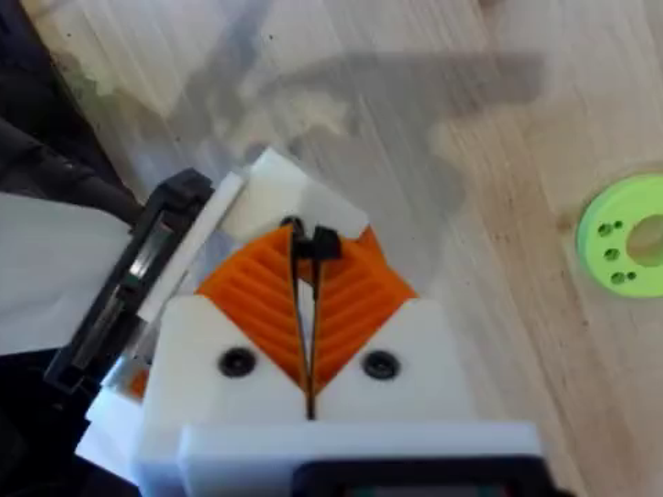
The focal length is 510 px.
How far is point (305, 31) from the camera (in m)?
0.348
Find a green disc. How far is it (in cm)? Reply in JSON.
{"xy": [649, 235], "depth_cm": 36.0}
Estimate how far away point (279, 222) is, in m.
0.200
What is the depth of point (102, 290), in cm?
19.1
